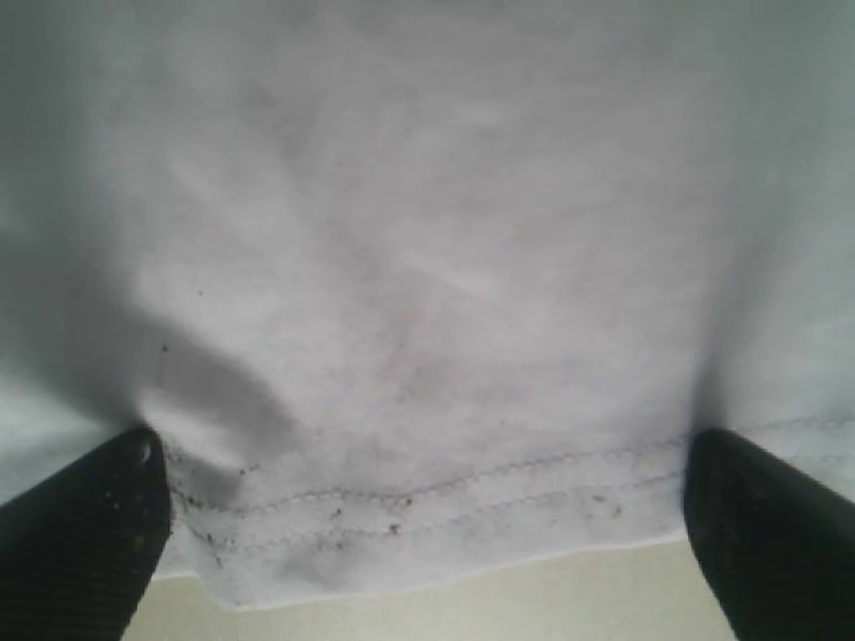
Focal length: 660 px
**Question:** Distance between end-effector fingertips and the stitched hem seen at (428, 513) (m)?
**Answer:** Close to 0.010 meters.

